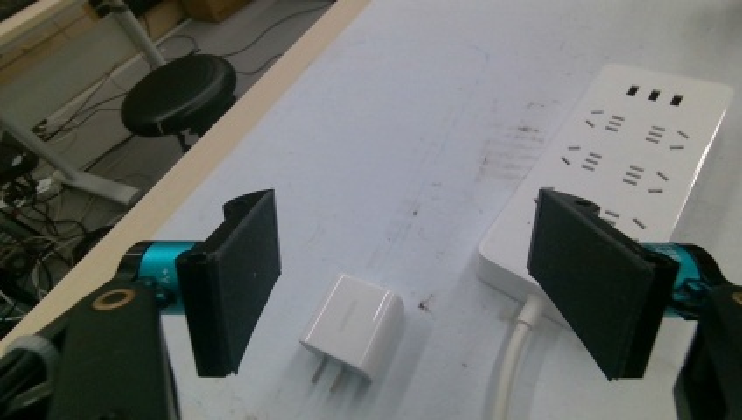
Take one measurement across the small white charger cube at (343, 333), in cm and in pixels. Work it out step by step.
Actual size ~ 4.7 cm
Edge pixels: (312, 320), (386, 351)
Apparent size = sqrt((386 - 312)**2 + (351 - 320)**2) = 80 px
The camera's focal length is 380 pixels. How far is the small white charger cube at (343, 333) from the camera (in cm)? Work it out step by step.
Depth = focal length * actual size / apparent size = 380 * 4.7 / 80 = 22.3 cm
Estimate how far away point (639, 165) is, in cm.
24.4
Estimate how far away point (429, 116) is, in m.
0.36
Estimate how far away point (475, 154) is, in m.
0.32
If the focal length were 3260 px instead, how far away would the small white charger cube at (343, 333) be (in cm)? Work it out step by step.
Depth = focal length * actual size / apparent size = 3260 * 4.7 / 80 = 191.5 cm
